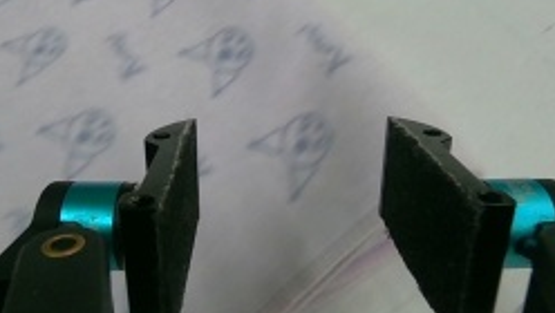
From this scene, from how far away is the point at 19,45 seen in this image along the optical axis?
0.673 ft

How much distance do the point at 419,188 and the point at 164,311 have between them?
0.166 feet

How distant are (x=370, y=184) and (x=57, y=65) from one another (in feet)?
0.45

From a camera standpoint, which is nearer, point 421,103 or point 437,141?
point 437,141

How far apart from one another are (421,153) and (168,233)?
0.05 metres

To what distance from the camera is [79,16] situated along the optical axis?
21.1cm

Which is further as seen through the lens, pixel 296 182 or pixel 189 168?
pixel 296 182

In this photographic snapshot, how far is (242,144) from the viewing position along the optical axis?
17.2cm

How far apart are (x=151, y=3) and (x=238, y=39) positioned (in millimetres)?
48

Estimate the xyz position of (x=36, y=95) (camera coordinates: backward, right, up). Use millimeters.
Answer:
(-190, -98, 25)

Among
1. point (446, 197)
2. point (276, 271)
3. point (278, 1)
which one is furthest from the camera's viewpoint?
point (278, 1)

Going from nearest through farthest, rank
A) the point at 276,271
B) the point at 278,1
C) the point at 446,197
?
1. the point at 446,197
2. the point at 276,271
3. the point at 278,1

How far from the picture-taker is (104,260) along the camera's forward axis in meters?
0.07

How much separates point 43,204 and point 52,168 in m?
0.11

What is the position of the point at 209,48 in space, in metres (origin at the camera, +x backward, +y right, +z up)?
(-0.195, -0.028, 0.044)

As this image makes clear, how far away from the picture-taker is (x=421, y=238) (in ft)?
0.30

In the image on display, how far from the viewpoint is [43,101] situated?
18.8cm

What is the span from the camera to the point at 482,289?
0.257 feet

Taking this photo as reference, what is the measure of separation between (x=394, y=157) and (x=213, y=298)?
0.07 m

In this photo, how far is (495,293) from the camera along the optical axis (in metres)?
0.08

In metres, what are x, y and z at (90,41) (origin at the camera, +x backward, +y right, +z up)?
(-0.203, -0.081, 0.050)

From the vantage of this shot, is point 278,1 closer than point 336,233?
No

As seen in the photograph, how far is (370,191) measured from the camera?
163mm
